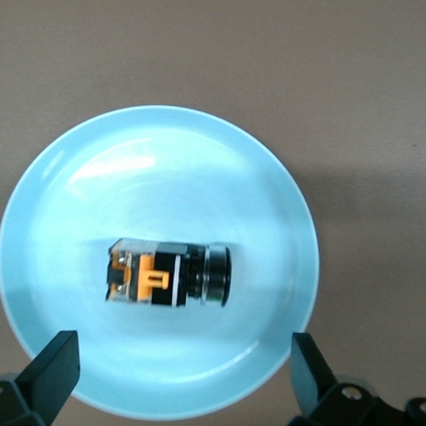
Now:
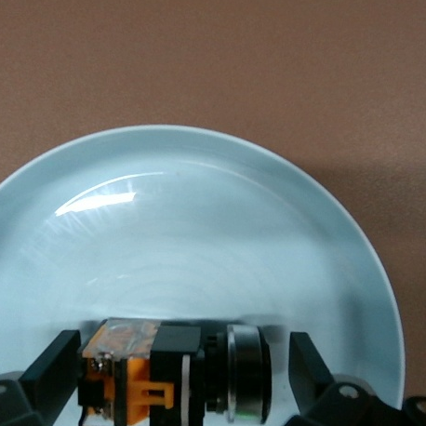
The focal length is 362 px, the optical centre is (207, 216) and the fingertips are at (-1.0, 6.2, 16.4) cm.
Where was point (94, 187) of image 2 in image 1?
[119, 145]
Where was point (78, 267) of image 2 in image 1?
[104, 201]
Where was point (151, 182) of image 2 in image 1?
[160, 145]
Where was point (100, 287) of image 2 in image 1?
[119, 216]
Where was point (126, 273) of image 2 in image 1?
[138, 207]
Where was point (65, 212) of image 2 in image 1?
[97, 162]
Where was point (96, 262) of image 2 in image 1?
[117, 198]
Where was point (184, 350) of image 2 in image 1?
[177, 252]
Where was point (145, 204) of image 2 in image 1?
[155, 160]
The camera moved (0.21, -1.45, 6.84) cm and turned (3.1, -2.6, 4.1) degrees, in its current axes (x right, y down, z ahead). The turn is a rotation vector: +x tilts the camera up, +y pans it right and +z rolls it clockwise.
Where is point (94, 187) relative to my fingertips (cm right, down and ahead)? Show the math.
Same point in image 1: (119, 145)
Lens distortion: small
Corrected for the turn = (119, 145) rotated by (-3.1, 2.6, -4.1) degrees = (133, 171)
Shift in x = 133 - 94 = 39 px
Pixels from centre = 133 - 207 = -74 px
Depth = (focal length * move right - pixels from centre * move ahead) / shift = (362 * 0.21 - (-74) * 6.84) / 39 = (76.02 - (-506.16)) / 39 = 582.18 / 39 = 14.9 cm
Right of the camera = (x - centre x) * depth / focal length = (94 - 207) * 14.9 / 362 = -4.7 cm
Down from the camera = (y - centre y) * depth / focal length = (187 - 216) * 14.9 / 362 = -1.2 cm
Offset = (right, down, depth) - fingertips = (-4.7, -1.2, 14.9) - (-1.0, 6.2, 16.4) = (-3.7, -7.4, -1.5) cm
Between the fingers? no
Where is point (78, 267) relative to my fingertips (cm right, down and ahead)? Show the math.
Same point in image 1: (104, 201)
Lens distortion: small
Corrected for the turn = (104, 201) rotated by (-3.1, 2.6, -4.1) degrees = (121, 227)
Shift in x = 121 - 78 = 43 px
Pixels from centre = 121 - 207 = -86 px
Depth = (focal length * move right - pixels from centre * move ahead) / shift = (362 * 0.21 - (-86) * 6.84) / 43 = (76.02 - (-588.24)) / 43 = 664.26 / 43 = 15.4 cm
Right of the camera = (x - centre x) * depth / focal length = (78 - 207) * 15.4 / 362 = -5.5 cm
Down from the camera = (y - centre y) * depth / focal length = (267 - 216) * 15.4 / 362 = 2.2 cm
Offset = (right, down, depth) - fingertips = (-5.5, 2.2, 15.4) - (-1.0, 6.2, 16.4) = (-4.5, -4.0, -1.0) cm
Between the fingers? no
